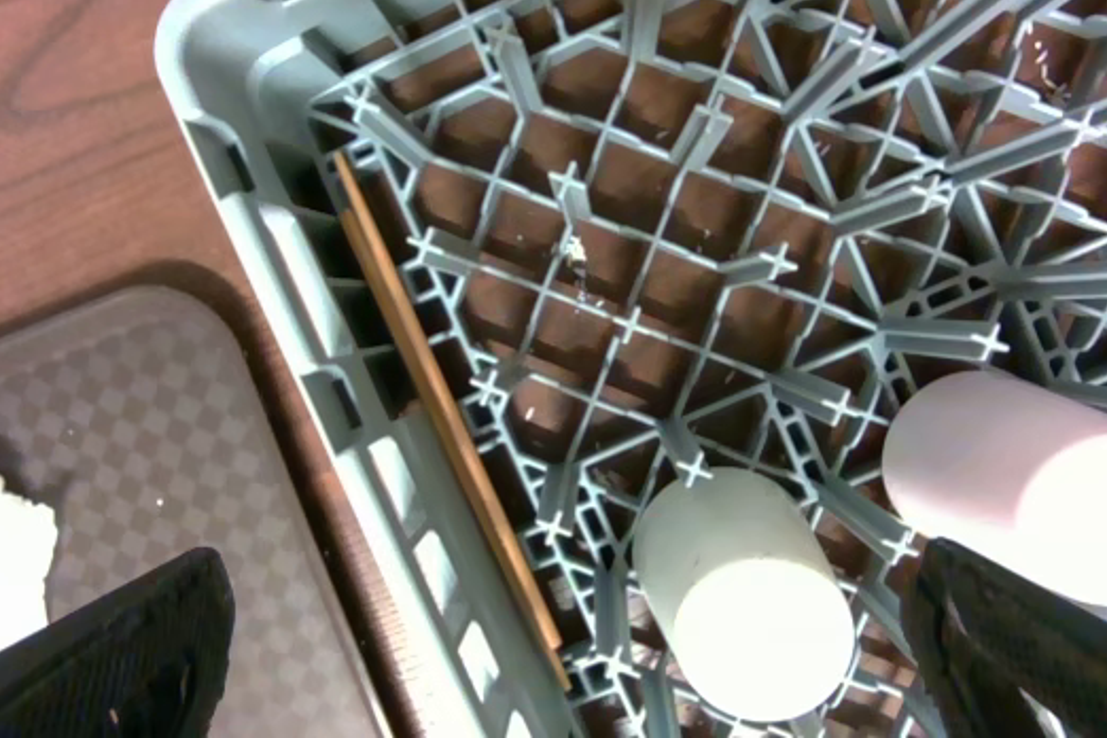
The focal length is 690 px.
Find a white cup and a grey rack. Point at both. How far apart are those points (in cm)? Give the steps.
White cup: at (749, 609), depth ~ 22.0 cm
Grey rack: at (1046, 285), depth ~ 27.4 cm
Offset in the image plane ~ 17.4 cm
Depth offset = 27.4 - 22.0 = 5.4 cm
Straight-line distance = sqrt(offset in the image plane**2 + depth offset**2) = sqrt(17.4**2 + 5.4**2) = 18.2 cm
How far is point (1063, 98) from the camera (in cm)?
29.8
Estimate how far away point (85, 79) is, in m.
0.337
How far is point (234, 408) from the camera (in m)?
0.336
